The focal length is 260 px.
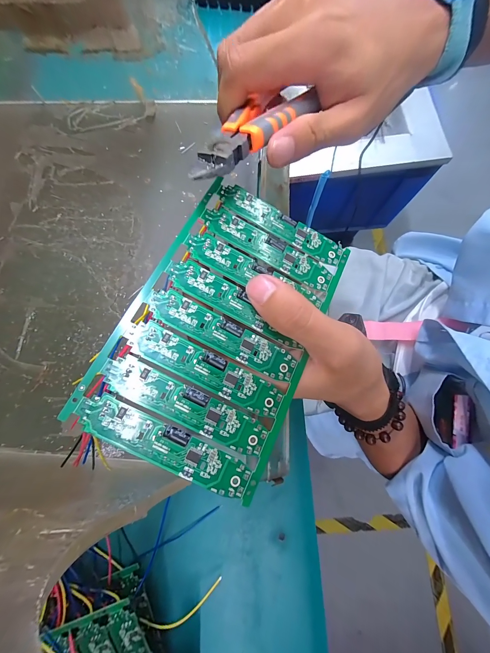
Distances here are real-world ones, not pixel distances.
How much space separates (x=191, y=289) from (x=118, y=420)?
75 millimetres

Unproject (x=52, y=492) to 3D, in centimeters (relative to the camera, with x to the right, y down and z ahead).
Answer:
(-11.2, 9.7, 15.1)

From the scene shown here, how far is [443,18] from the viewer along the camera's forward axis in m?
0.163

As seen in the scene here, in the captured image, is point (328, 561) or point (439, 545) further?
point (328, 561)

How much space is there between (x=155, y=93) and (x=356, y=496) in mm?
1149

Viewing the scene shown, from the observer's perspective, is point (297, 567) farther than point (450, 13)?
Yes

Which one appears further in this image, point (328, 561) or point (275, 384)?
point (328, 561)

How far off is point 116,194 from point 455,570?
481 mm

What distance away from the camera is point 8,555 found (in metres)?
0.097

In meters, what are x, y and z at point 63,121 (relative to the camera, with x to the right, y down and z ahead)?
(-0.213, -0.241, 0.306)

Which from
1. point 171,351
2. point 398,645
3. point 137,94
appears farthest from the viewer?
point 398,645

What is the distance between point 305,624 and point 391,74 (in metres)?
0.392

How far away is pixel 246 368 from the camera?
141 millimetres

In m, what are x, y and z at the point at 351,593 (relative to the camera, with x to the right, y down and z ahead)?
(0.354, 0.891, 0.868)

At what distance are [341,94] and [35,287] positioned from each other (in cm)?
30.6

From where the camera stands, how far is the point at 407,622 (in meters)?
0.832

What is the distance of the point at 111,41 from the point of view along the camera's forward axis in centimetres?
25.4

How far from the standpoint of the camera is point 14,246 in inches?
10.73

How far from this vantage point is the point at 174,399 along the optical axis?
13.0cm

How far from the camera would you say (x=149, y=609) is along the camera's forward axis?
197 millimetres

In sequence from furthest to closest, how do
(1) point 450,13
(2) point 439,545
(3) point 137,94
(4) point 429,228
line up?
(4) point 429,228 > (3) point 137,94 > (2) point 439,545 > (1) point 450,13

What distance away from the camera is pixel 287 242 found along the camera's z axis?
0.165m

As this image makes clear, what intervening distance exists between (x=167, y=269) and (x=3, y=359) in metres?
0.220
